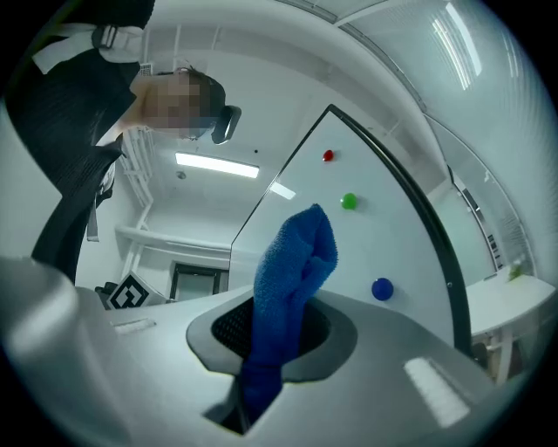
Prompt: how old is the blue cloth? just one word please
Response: unknown

Prompt: How far does the spot at [179, 150] lie from the point of view of this shot?
Response: 152.4 cm

Prompt: What depth would a depth sensor at the camera report for the cloth near [292, 271]?
Response: 7.7 cm

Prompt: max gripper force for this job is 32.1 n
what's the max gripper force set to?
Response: 32.1 n

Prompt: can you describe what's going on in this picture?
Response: a fisheye view looks up past a grey gripper holding a blue cloth in a bright, white room. behind it is a whiteboard with a few round coloured magnets, and a person in dark clothes with a blurred face leans in from the upper left. there's also a black and white square marker in the background and ceiling lights overhead.

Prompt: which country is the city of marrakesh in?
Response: marrakesh is in morocco.

Prompt: How far away from the viewer does the spot at [361, 113] sit?
Response: 131.4 cm

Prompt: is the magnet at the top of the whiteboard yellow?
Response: no, it's red

